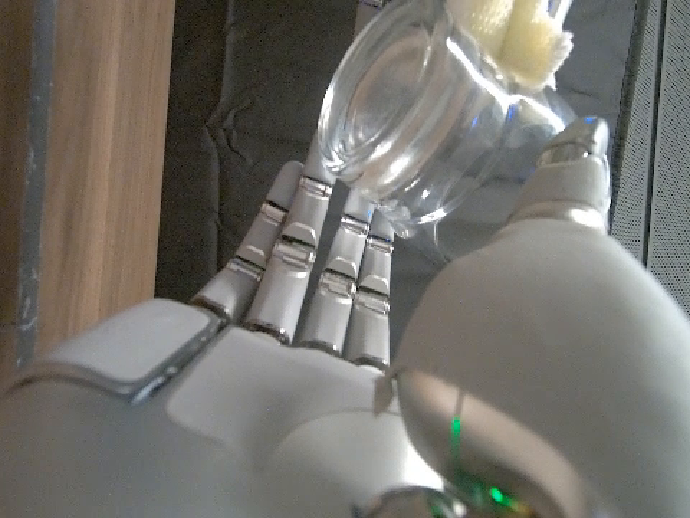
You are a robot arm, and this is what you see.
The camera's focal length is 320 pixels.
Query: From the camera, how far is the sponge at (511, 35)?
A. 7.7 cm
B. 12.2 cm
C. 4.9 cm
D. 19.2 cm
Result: B.
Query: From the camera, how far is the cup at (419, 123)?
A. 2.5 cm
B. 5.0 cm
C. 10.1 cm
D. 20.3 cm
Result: C.
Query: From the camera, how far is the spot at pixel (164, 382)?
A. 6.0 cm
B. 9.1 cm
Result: A.
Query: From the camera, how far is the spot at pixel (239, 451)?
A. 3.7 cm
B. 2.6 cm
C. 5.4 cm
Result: C.
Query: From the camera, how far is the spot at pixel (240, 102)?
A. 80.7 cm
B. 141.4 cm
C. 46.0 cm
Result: C.
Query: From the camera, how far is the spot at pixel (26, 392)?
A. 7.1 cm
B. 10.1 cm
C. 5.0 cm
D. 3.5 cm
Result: C.
